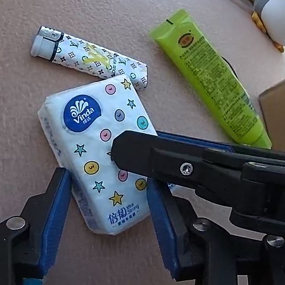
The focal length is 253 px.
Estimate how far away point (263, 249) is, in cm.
6.3
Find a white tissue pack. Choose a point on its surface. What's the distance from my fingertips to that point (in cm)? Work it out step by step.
Where the fingertips would meet: pixel (108, 174), depth ≈ 13.1 cm
White tissue pack: pixel (95, 141), depth ≈ 12.1 cm
Ahead = object depth - fingertip depth = 12.1 - 13.1 = -1.0 cm
Right of the fingertips ≈ -0.6 cm
Down from the fingertips ≈ -1.9 cm
Straight-line distance = √(ahead² + right² + down²) = √((-1.0)² + (-0.6)² + (-1.9)²) = 2.2 cm
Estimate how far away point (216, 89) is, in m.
0.20
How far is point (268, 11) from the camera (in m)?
0.35
